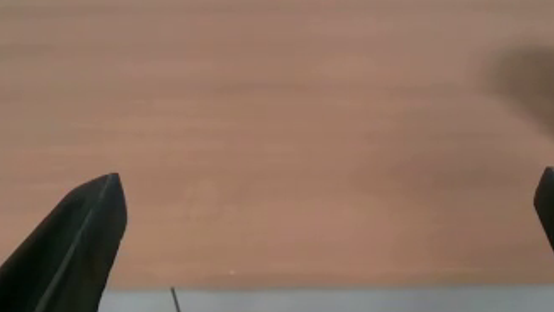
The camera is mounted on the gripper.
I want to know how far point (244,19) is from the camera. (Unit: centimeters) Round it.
76 centimeters
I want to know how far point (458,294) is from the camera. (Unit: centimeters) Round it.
40 centimeters
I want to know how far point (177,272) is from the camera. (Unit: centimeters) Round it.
40 centimeters
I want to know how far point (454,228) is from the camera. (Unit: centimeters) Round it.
43 centimeters
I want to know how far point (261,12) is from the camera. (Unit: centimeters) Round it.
77 centimeters
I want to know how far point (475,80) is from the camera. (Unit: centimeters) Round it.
62 centimeters
